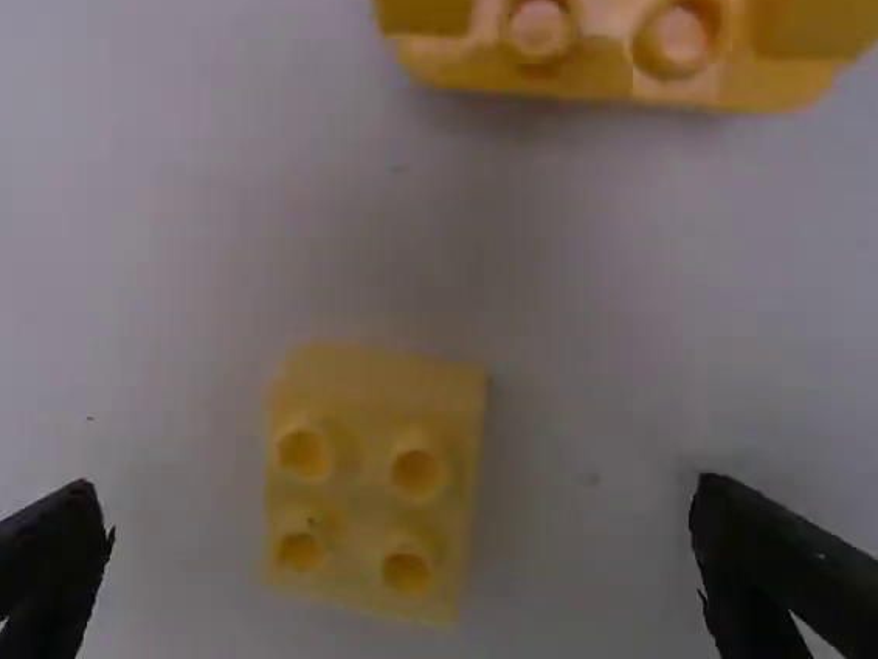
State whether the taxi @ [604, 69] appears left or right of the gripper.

right

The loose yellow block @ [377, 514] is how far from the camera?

4 in

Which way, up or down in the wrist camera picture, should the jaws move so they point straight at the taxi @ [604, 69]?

up

